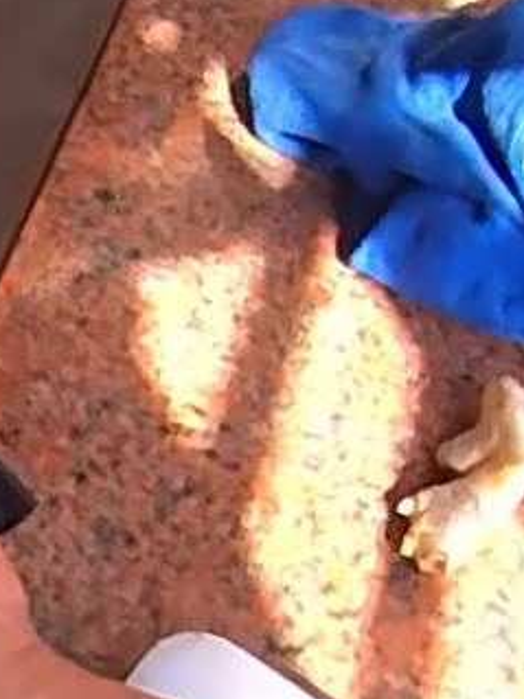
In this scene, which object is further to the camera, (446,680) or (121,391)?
(121,391)

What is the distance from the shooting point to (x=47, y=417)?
42.2 cm

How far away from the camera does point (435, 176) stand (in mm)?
446

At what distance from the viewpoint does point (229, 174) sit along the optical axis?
484 mm

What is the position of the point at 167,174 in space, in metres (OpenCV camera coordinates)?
(-0.037, -0.068, 0.482)

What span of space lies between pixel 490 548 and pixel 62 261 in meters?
0.18

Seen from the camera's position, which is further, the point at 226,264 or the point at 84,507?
the point at 226,264

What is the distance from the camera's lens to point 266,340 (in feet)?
1.46

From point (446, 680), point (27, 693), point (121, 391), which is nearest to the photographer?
point (27, 693)

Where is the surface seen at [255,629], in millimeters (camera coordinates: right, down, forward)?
(-2, 86, 393)

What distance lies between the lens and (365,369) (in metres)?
0.44

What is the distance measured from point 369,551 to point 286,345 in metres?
0.08

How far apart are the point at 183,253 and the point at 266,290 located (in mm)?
34

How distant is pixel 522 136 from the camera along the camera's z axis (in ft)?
1.41

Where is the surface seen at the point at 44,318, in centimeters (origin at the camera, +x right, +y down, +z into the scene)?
(-7.7, -1.1, 44.4)

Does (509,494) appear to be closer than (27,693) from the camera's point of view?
No

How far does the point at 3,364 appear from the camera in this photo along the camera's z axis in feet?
1.42

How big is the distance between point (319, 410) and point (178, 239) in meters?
0.09

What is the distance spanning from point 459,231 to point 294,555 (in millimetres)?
126

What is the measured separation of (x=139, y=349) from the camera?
1.442 ft

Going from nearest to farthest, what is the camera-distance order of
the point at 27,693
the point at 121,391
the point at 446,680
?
the point at 27,693 → the point at 446,680 → the point at 121,391

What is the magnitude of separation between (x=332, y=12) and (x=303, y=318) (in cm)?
14.5

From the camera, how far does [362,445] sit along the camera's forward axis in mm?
428
